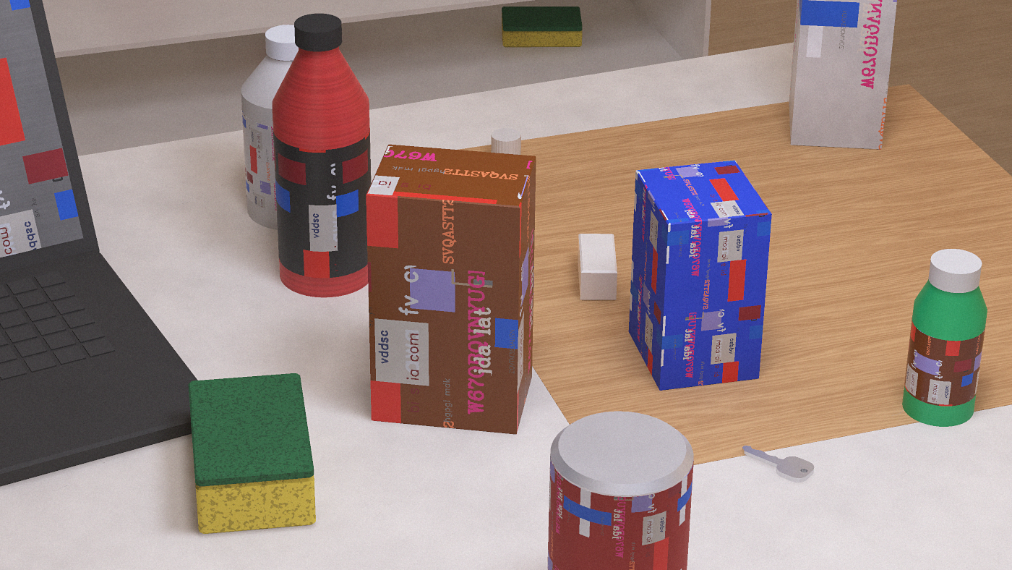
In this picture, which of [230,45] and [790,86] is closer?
[790,86]

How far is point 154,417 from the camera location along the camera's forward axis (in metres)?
1.38

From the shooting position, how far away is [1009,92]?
384.5cm

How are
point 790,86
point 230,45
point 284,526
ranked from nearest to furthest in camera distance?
point 284,526, point 790,86, point 230,45

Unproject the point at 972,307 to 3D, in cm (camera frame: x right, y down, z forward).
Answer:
(27.7, 1.3, 136.7)

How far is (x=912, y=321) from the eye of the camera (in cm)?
139.0

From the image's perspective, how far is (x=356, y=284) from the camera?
1.53 metres

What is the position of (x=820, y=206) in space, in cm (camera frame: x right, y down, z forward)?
(22.4, -5.6, 164.2)

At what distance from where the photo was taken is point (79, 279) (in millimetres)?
1521

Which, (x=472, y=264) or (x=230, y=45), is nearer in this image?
(x=472, y=264)

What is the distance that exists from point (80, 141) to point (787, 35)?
1827 mm

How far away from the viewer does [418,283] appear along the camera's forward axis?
1347 mm

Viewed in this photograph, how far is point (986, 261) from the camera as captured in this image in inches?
62.08

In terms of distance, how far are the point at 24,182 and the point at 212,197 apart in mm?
157

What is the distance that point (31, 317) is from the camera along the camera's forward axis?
147.7cm

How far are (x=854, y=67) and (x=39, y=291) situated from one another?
2.001ft

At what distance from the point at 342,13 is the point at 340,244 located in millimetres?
1011

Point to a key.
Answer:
(784, 466)
